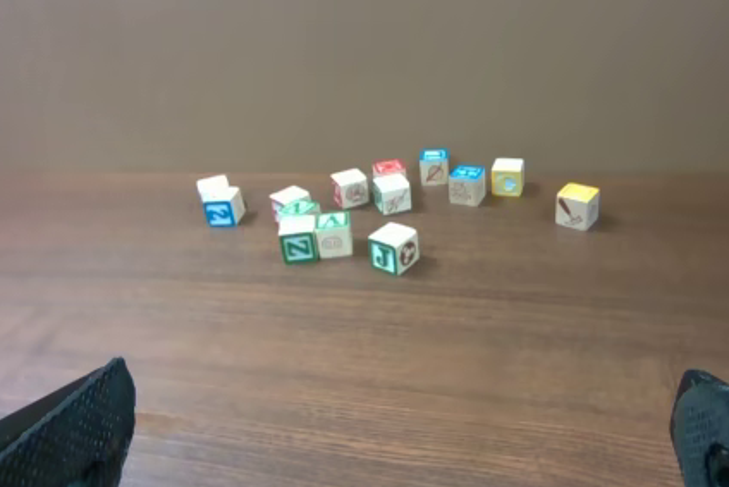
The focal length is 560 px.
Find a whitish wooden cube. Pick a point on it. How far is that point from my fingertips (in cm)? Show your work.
Where the fingertips would meet: at (402, 396), depth: about 9.5 cm
Whitish wooden cube: at (392, 243), depth: about 45.5 cm
Forward = object depth - fingertip depth = 45.5 - 9.5 = 36.0 cm
Right of the fingertips: about -0.9 cm
Down from the fingertips: about 0.8 cm
Total distance = sqrt(forward^2 + right^2 + down^2) = sqrt(36.0^2 + (-0.9)^2 + 0.8^2) = 36.0 cm
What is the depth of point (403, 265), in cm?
46.4
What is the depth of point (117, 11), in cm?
63.8
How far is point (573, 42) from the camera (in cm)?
55.7
